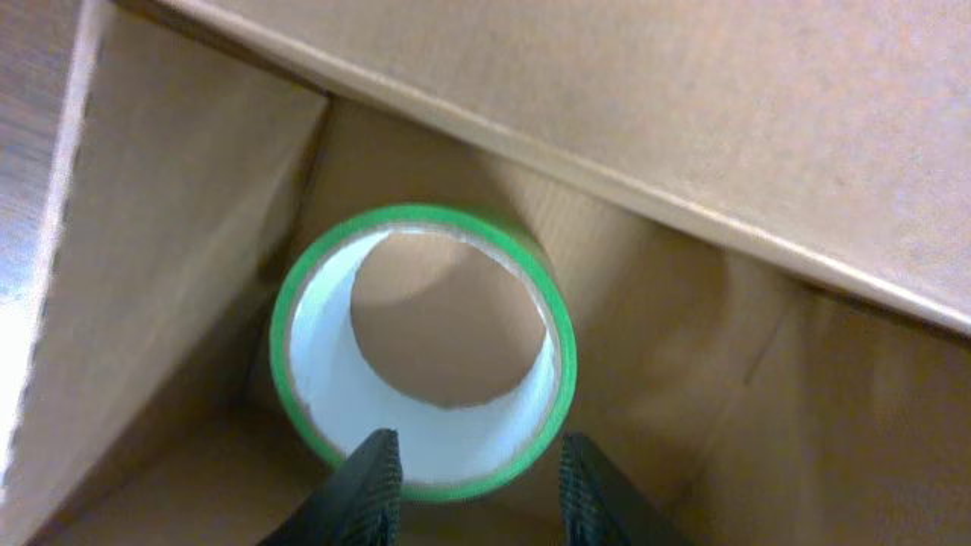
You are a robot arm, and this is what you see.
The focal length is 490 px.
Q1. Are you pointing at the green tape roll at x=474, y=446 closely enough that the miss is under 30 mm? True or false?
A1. false

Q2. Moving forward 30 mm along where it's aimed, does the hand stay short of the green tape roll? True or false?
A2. true

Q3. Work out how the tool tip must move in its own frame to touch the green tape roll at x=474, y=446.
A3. 3 mm to the left, 52 mm down, 55 mm forward

